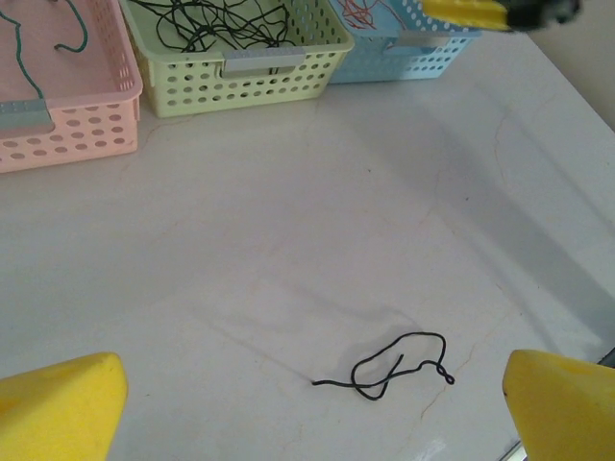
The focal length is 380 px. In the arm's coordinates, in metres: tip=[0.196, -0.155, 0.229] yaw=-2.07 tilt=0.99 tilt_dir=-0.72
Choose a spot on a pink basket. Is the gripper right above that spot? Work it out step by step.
Pink basket: pixel (92, 86)
Going straight down, the gripper lands at: (222, 416)
Offset right in the image ~ -0.154 m
Offset up in the image ~ 0.280 m
Image right, in the arm's axes = (cos(yaw), sin(yaw)) = (cos(-2.07), sin(-2.07)) = (-0.479, -0.878)
Image up, in the arm's axes = (-sin(yaw), cos(yaw)) = (0.878, -0.479)
Move = offset right * image right + offset up * image up = -0.154 * (-0.479, -0.878) + 0.280 * (0.878, -0.479) = (0.320, 0.001) m
Goal = tip + move = (0.196, -0.155) + (0.320, 0.001) = (0.516, -0.154) m
Distance to move = sqrt(0.320**2 + 0.001**2) = 0.320 m
Lined up (within 0.02 m)? 0.320 >= 0.02, so no
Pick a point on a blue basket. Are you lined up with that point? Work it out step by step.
Blue basket: pixel (389, 52)
Going straight down, the gripper lands at: (222, 416)
Offset right in the image ~ 0.145 m
Offset up in the image ~ 0.380 m
Image right, in the arm's axes = (cos(yaw), sin(yaw)) = (cos(-2.07), sin(-2.07)) = (-0.479, -0.878)
Image up, in the arm's axes = (-sin(yaw), cos(yaw)) = (0.878, -0.479)
Move = offset right * image right + offset up * image up = 0.145 * (-0.479, -0.878) + 0.380 * (0.878, -0.479) = (0.264, -0.309) m
Goal = tip + move = (0.196, -0.155) + (0.264, -0.309) = (0.460, -0.464) m
Distance to move = sqrt(0.264**2 + (-0.309)**2) = 0.406 m
Lined up (within 0.02 m)? 0.406 >= 0.02, so no
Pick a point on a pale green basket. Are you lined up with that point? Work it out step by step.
Pale green basket: pixel (221, 79)
Going straight down, the gripper lands at: (222, 416)
Offset right in the image ~ -0.036 m
Offset up in the image ~ 0.275 m
Image right, in the arm's axes = (cos(yaw), sin(yaw)) = (cos(-2.07), sin(-2.07)) = (-0.479, -0.878)
Image up, in the arm's axes = (-sin(yaw), cos(yaw)) = (0.878, -0.479)
Move = offset right * image right + offset up * image up = -0.036 * (-0.479, -0.878) + 0.275 * (0.878, -0.479) = (0.259, -0.100) m
Goal = tip + move = (0.196, -0.155) + (0.259, -0.100) = (0.455, -0.255) m
Distance to move = sqrt(0.259**2 + (-0.100)**2) = 0.278 m
Lined up (within 0.02 m)? 0.278 >= 0.02, so no
